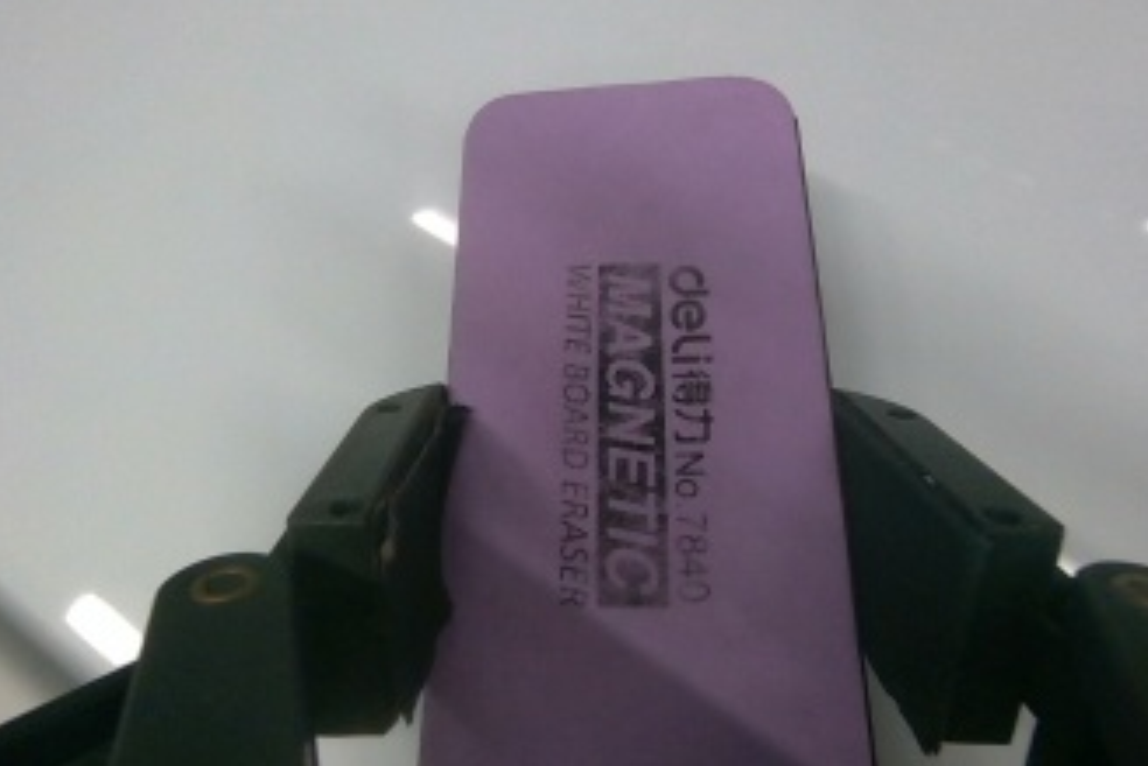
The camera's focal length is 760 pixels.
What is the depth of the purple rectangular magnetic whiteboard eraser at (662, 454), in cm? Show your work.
Physical size: about 4.1 cm
Opposite edges: (460, 454), (831, 454)
Size in the image = 831 - 460 = 371 px
Distance = focal length * physical size / size in the image = 760 * 4.1 / 371 = 8.4 cm
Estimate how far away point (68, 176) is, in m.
0.163
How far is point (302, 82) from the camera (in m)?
0.164
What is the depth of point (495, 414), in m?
0.089
